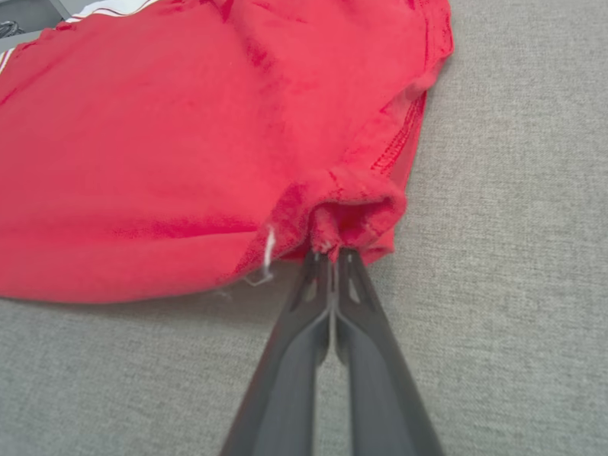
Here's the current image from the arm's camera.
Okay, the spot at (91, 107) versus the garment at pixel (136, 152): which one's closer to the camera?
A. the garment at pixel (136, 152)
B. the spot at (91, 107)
A. the garment at pixel (136, 152)

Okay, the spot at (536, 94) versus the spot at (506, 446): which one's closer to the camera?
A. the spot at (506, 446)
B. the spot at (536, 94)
A. the spot at (506, 446)

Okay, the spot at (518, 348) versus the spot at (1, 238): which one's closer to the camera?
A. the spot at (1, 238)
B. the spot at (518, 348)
B. the spot at (518, 348)

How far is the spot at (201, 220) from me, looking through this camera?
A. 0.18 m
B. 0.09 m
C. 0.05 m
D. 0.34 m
A. 0.18 m

